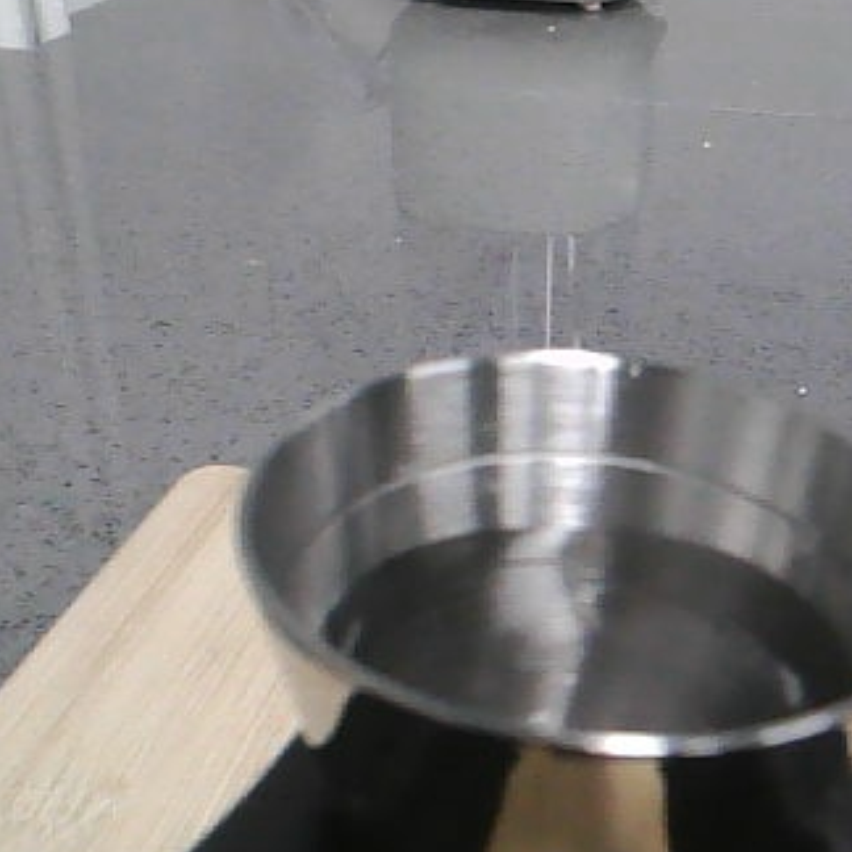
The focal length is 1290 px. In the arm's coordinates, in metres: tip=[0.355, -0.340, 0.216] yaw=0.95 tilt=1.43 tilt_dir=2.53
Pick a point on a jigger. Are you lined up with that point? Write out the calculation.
Jigger: at (566, 582)
Where the gripper would land if lowered vertically: (559, 779)
Gap right in the image ≈ 0.000 m
Gap up in the image ≈ 0.006 m
Image right, in the arm's axes = (cos(yaw), sin(yaw)) = (cos(0.95), sin(0.95)) = (0.582, 0.813)
Image up, in the arm's axes = (-sin(yaw), cos(yaw)) = (-0.813, 0.582)
Move = gap right · image right + gap up · image up = 0.000 · (0.582, 0.813) + 0.006 · (-0.813, 0.582) = (-0.005, 0.003) m
New position = tip + move = (0.355, -0.340) + (-0.005, 0.003) = (0.350, -0.337) m
Distance to move = √((-0.005)² + 0.003²) = 0.006 m
Lined up (within 0.02 m)? 0.006 < 0.02, so yes
